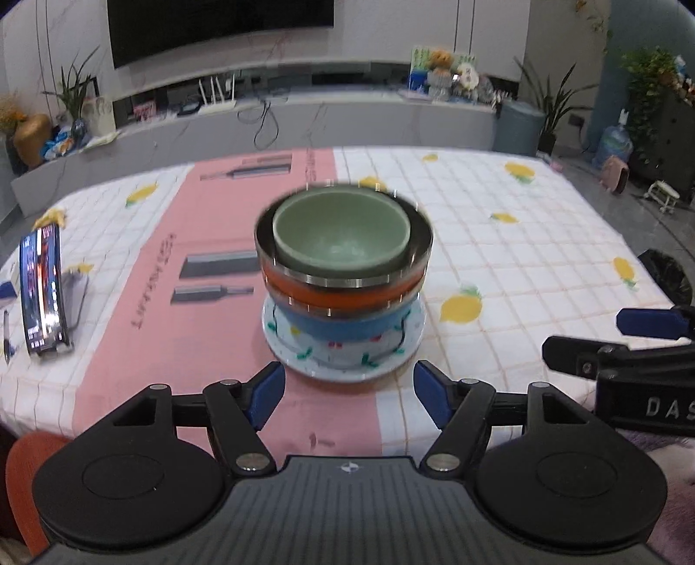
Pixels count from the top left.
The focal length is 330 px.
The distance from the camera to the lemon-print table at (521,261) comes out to 0.390 meters.
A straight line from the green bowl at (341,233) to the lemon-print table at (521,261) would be 0.271 meters long.
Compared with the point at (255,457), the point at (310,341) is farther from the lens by 0.203 meters.
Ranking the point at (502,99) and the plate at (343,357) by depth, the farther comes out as the point at (502,99).
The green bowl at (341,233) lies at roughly 0.259 meters from the camera.
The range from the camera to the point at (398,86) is 1.633 meters.
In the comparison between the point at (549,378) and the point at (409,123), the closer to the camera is the point at (549,378).
